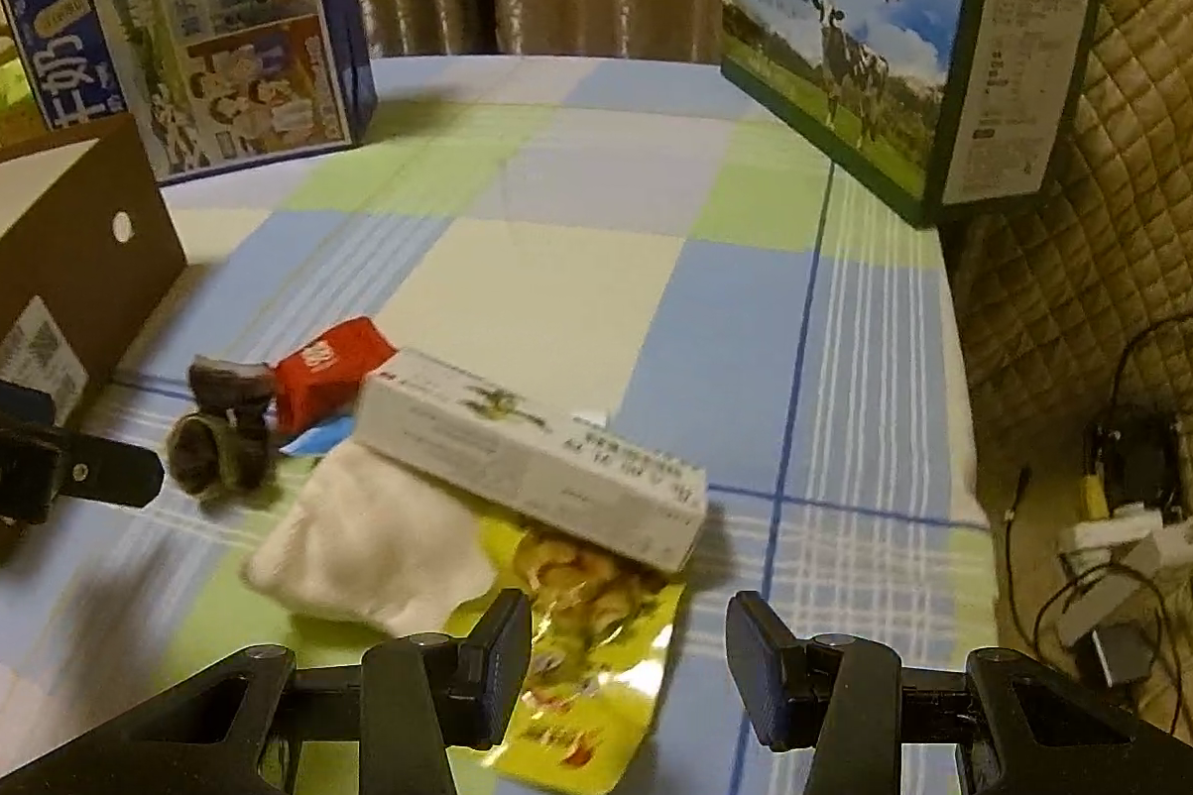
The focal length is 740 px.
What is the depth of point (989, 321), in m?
0.624
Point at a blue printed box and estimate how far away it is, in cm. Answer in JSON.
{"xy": [208, 19], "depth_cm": 41.5}
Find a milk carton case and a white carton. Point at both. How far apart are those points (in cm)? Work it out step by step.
Milk carton case: pixel (913, 24), depth ≈ 35.4 cm
White carton: pixel (433, 417), depth ≈ 24.7 cm
Difference in the image plane ≈ 32.1 cm
Depth difference = 35.4 - 24.7 = 10.7 cm
Straight-line distance = √(difference in the image plane² + depth difference²) = √(32.1² + 10.7²) = 33.8 cm
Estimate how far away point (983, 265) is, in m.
0.590
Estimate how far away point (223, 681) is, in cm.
7.8
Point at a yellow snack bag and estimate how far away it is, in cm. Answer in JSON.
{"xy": [605, 614], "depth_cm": 25.2}
